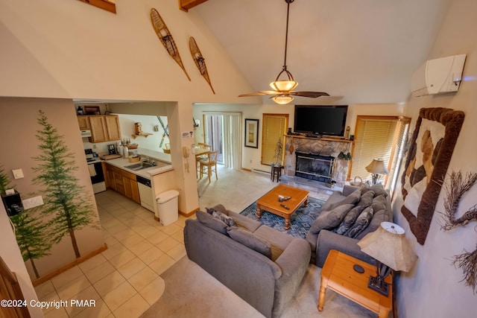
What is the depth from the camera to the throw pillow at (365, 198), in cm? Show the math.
Opposite edges: (370, 190), (363, 206)
True size across the line of sight ≈ 28.5 cm
Apparent size = sqrt((370 - 363)^2 + (206 - 190)^2) = 17 px
Focal length ≈ 200 px
Distance from the camera = focal length * true size / apparent size = 200 * 28.5 / 17 = 335.3 cm
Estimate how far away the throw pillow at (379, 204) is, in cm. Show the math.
Opposite edges: (379, 195), (379, 210)
True size across the line of sight ≈ 22.7 cm
Apparent size = 210 - 195 = 15 px
Distance from the camera = focal length * true size / apparent size = 200 * 22.7 / 15 = 302.7 cm
